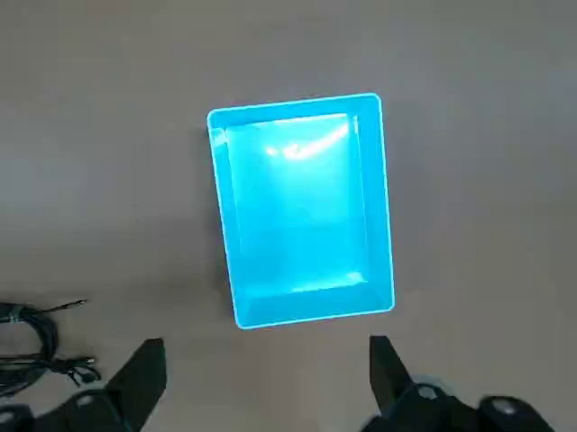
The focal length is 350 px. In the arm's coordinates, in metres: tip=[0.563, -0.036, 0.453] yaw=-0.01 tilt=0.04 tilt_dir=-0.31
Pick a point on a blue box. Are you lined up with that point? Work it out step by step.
Blue box: at (301, 175)
Spot straight below the gripper: (276, 216)
Gap right in the picture: about 0.043 m
Gap up in the picture: about 0.068 m
Picture right, in the arm's axes = (cos(yaw), sin(yaw)) = (cos(-0.01), sin(-0.01)) = (1.000, -0.010)
Picture up, in the arm's axes = (-sin(yaw), cos(yaw)) = (0.010, 1.000)
Move = gap right * picture right + gap up * picture up = 0.043 * (1.000, -0.010) + 0.068 * (0.010, 1.000) = (0.044, 0.068) m
Goal = tip + move = (0.563, -0.036) + (0.044, 0.068) = (0.607, 0.032) m
Distance to move = sqrt(0.044^2 + 0.068^2) = 0.081 m
Lined up (within 0.02 m)? 0.081 >= 0.02, so no
